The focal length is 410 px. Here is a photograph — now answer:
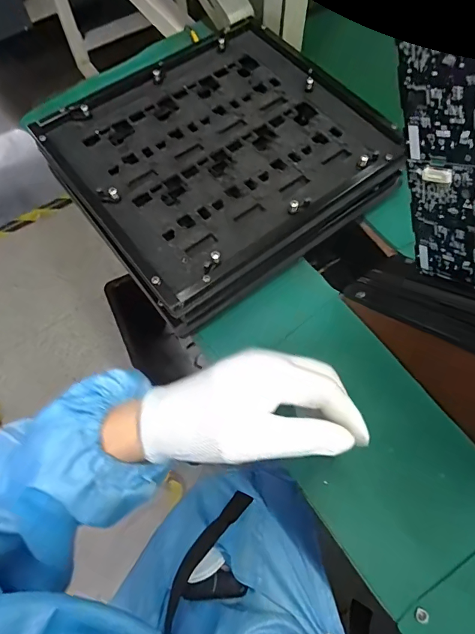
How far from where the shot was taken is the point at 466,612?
317 millimetres

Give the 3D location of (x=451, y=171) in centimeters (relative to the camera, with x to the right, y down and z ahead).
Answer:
(14.8, -10.1, 28.2)

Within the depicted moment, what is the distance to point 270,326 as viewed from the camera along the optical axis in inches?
16.07

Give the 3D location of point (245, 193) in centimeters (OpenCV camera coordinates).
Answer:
(0.8, -12.0, 39.8)

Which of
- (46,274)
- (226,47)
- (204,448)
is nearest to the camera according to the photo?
(204,448)

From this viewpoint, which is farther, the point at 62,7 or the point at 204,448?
the point at 62,7

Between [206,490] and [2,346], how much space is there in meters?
0.885

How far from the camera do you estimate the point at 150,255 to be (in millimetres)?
360

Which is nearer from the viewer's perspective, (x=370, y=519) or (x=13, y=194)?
(x=370, y=519)

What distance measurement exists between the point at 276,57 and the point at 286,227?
24.5 centimetres

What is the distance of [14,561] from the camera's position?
301 mm

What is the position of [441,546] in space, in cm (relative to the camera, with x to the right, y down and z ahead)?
(16.6, 18.6, 33.1)

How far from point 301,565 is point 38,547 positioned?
29.9 centimetres

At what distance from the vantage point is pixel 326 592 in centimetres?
43.8

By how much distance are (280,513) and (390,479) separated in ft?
0.646

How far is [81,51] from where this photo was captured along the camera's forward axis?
1.475 metres

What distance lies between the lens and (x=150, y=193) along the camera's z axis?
39.3cm

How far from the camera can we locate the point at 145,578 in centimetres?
43.6

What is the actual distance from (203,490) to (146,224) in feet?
1.138

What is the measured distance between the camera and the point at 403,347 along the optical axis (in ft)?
1.406

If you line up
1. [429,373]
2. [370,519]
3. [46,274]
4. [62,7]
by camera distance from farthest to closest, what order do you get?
1. [62,7]
2. [46,274]
3. [429,373]
4. [370,519]

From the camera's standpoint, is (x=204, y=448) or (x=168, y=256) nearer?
(x=204, y=448)

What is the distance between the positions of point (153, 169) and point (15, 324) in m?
0.948
